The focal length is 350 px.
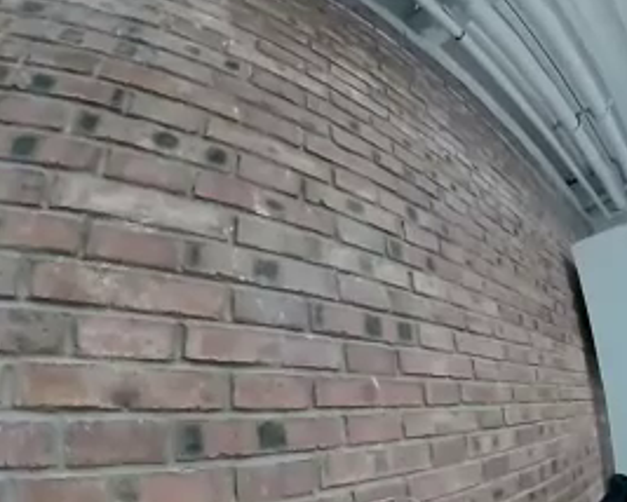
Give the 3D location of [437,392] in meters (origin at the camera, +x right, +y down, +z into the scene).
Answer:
(0.237, 0.268, 0.615)

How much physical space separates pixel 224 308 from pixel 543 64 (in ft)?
6.30

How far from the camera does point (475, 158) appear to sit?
4.007 ft

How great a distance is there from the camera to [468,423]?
24.65 inches

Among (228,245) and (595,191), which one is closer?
(228,245)

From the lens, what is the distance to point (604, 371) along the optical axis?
43.43 inches

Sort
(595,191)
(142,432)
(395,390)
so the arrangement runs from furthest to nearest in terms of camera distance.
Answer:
(595,191) > (395,390) > (142,432)

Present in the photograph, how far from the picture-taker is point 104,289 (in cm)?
41.1

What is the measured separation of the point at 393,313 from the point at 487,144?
3.506 feet

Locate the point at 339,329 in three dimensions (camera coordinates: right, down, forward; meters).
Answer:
(0.039, 0.123, 0.560)

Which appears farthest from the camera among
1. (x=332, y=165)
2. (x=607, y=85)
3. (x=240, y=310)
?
(x=607, y=85)

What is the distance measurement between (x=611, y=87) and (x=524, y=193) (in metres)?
1.19

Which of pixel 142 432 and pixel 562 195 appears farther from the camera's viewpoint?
pixel 562 195

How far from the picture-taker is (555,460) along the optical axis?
767 millimetres

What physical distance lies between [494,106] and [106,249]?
176.2 cm

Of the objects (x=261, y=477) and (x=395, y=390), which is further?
(x=395, y=390)

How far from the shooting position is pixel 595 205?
223.5 cm

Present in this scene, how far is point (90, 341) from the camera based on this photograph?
14.76 inches

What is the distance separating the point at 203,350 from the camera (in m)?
0.43

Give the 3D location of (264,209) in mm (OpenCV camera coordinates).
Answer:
(-77, -65, 590)

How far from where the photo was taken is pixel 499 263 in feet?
3.27

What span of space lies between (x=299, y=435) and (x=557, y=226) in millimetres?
1780

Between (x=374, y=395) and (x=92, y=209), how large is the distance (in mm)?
478
